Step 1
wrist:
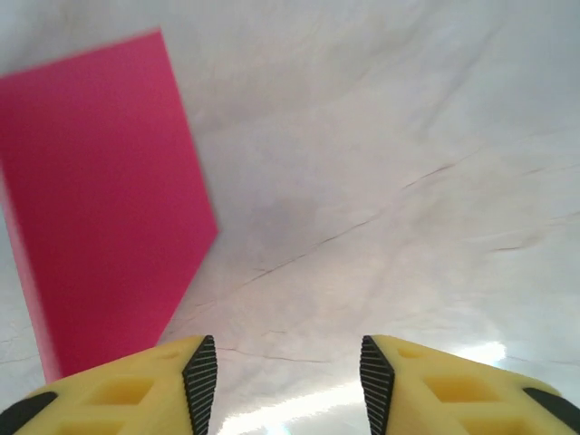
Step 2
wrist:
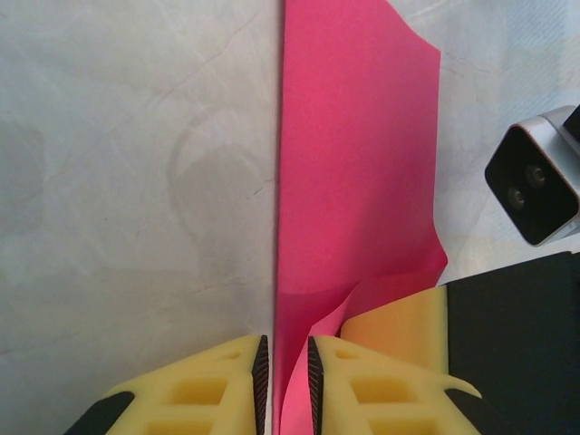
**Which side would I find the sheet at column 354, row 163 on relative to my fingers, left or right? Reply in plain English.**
Right!

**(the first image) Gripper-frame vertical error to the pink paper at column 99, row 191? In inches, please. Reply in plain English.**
It's 0.4 inches up.

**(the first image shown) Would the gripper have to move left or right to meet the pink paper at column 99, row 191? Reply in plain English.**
I'd say left.

